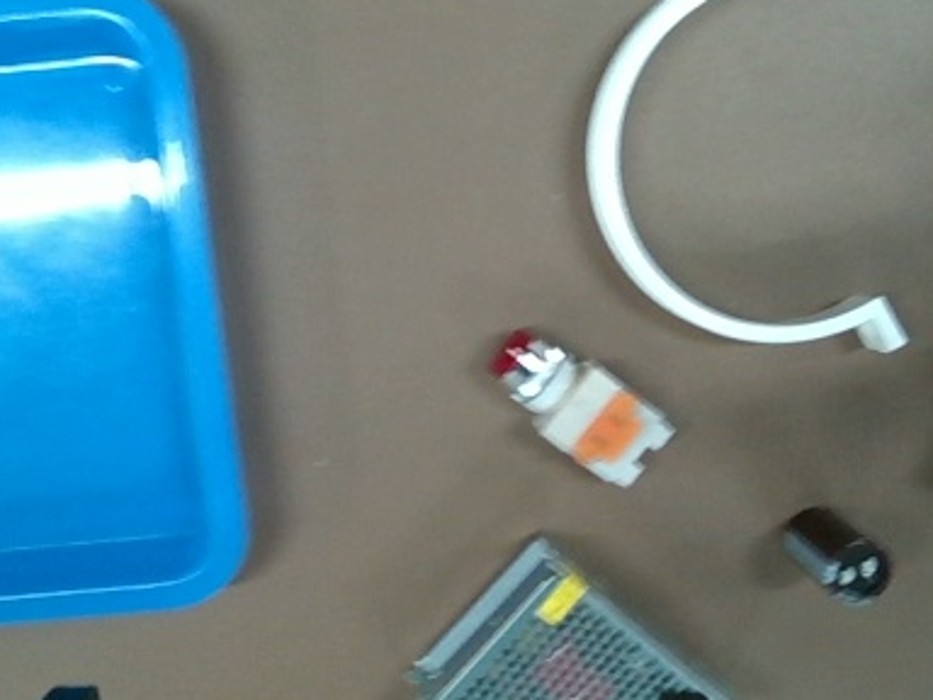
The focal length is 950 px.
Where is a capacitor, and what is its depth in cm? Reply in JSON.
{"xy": [849, 565], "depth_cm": 40.4}
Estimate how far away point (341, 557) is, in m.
0.446
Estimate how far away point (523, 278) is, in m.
0.423
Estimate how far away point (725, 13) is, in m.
0.402
